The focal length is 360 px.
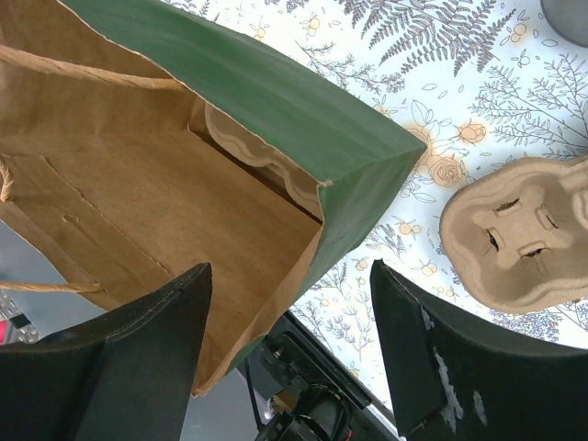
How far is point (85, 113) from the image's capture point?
251 millimetres

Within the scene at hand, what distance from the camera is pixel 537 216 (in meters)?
0.288

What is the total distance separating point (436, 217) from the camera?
1.131 feet

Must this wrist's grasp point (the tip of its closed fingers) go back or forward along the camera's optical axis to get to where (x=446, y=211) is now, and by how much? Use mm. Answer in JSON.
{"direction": "forward", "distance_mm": 137}

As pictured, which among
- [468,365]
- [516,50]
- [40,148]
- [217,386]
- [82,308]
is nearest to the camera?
[468,365]

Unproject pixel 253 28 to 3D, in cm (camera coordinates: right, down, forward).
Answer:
(-4.4, -20.8, 38.1)

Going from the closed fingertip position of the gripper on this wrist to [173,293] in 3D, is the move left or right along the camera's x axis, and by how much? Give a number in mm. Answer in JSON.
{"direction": "left", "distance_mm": 35}

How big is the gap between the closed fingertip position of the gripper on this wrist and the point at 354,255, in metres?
0.250

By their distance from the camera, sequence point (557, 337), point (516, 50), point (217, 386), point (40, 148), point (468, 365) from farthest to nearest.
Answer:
1. point (217, 386)
2. point (557, 337)
3. point (516, 50)
4. point (40, 148)
5. point (468, 365)

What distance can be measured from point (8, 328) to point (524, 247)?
94.3cm

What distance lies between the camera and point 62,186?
0.704 feet

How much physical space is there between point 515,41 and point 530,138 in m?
0.078

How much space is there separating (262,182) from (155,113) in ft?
0.387

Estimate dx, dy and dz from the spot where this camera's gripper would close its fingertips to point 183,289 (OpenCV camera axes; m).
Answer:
(-0.033, 0.001, -0.036)

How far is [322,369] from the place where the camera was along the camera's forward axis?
1.453ft

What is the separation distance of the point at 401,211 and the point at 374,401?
233 mm

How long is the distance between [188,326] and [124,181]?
169mm

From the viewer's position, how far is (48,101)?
222mm

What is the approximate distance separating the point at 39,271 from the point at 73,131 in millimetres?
574

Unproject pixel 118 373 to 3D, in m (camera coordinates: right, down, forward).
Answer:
(-0.035, 0.030, 0.072)

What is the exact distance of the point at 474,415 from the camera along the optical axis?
66 mm

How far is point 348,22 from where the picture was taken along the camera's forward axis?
1.109 feet

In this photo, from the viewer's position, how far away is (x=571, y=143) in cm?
28.6

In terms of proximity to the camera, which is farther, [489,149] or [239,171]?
[239,171]

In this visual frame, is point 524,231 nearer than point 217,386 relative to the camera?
Yes

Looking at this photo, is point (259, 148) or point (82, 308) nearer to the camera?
point (259, 148)

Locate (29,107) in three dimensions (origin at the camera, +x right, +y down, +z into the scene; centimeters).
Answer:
(-15.8, -7.0, 21.4)
